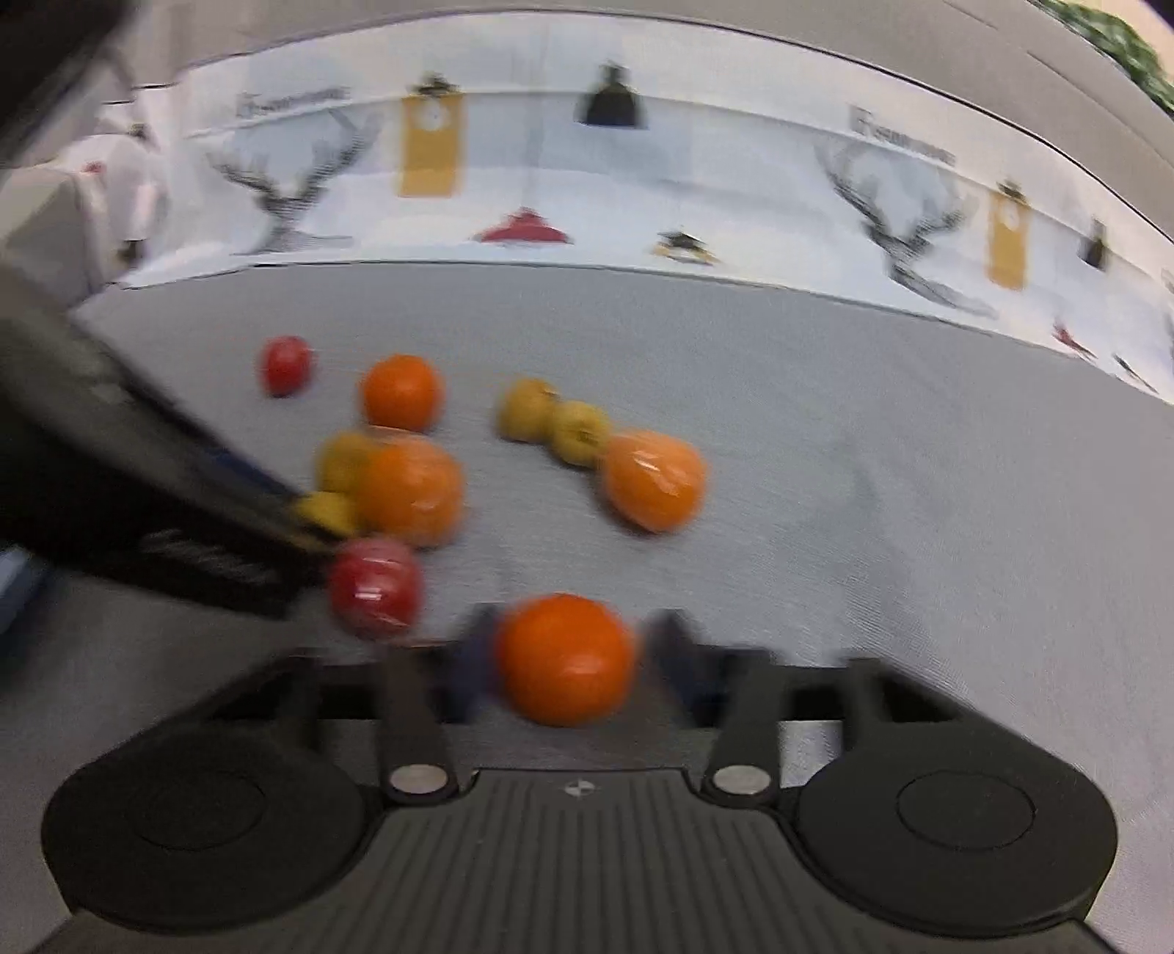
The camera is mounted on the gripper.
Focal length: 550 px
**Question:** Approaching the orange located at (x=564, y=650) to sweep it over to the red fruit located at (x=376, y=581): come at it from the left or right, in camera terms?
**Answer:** right

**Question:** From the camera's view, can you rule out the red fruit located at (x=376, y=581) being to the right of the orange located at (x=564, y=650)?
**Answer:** yes

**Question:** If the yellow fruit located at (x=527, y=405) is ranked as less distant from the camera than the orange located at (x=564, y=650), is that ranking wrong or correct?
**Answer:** wrong

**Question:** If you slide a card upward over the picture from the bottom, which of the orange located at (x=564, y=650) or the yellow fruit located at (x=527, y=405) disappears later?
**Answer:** the yellow fruit

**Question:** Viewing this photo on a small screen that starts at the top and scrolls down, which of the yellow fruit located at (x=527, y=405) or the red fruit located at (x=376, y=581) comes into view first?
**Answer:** the yellow fruit

